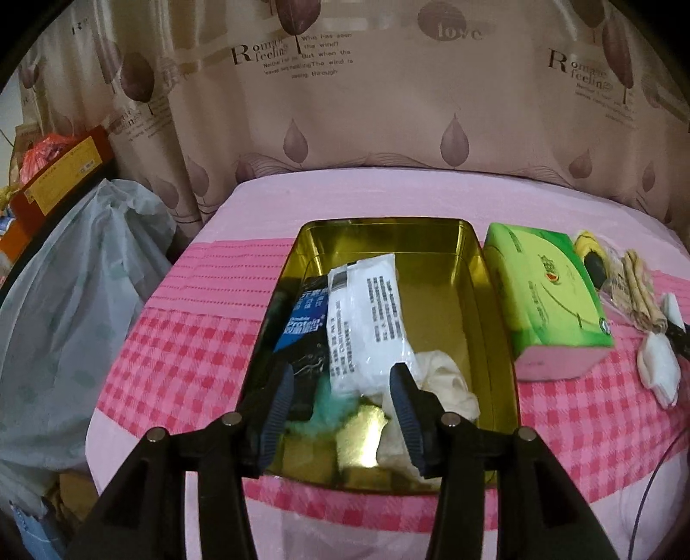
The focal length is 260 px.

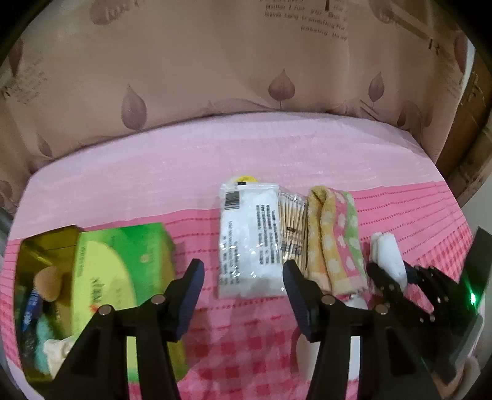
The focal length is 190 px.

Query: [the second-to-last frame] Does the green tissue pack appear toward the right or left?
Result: Right
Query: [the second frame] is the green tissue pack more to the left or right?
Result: Left
